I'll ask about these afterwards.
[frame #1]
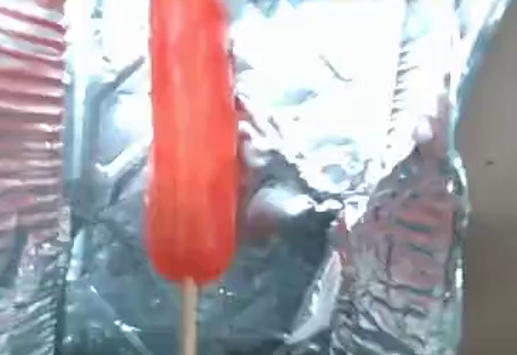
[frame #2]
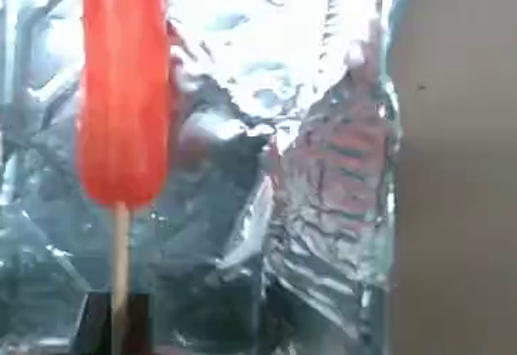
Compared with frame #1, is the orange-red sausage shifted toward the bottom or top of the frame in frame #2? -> Top
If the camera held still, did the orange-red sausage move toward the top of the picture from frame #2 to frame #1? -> No
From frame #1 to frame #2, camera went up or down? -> Down
